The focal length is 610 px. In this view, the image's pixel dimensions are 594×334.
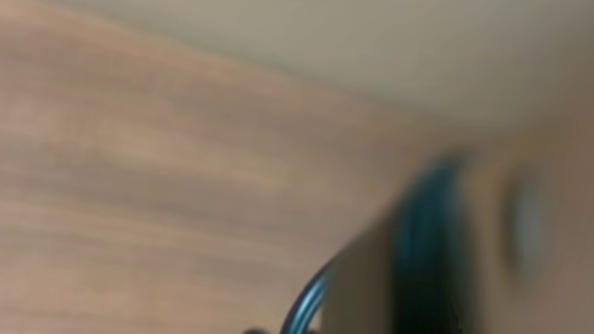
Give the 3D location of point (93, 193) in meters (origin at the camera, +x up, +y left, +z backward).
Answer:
(-0.021, 0.163, -0.480)

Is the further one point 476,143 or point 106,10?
point 476,143

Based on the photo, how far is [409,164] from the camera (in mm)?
732

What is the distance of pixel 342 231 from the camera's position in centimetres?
59.7

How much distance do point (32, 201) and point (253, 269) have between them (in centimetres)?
18.4

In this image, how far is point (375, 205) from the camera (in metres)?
0.650

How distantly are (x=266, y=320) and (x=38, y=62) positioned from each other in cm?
30.7

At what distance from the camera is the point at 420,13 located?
0.691 metres

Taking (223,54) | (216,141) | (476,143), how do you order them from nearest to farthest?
(216,141) < (223,54) < (476,143)

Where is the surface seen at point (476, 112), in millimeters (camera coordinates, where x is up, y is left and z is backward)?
(76, -247, -834)

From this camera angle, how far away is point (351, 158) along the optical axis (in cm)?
68.3

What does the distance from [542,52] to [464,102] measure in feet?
0.380

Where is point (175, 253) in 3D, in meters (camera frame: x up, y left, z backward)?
(-0.069, 0.098, -0.483)

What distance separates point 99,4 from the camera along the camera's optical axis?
615 mm

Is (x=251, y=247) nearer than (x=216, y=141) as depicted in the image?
Yes

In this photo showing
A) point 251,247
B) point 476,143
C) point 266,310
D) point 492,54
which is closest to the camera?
point 266,310

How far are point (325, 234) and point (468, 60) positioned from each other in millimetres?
325

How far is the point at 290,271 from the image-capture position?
53.0cm

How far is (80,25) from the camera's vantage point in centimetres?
59.8

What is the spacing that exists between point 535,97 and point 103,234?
2.035ft

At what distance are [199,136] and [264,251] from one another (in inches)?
5.23

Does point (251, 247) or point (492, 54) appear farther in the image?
point (492, 54)

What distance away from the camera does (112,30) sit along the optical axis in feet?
2.027
